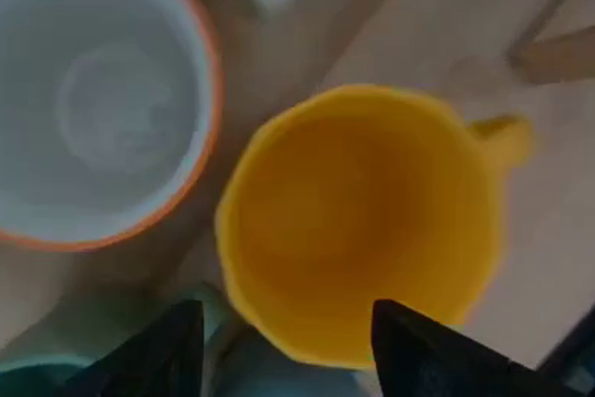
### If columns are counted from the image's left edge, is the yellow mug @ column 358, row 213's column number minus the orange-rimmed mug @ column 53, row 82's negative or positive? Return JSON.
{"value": "positive"}

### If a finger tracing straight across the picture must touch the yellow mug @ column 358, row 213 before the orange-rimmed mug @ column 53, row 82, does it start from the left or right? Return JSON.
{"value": "right"}

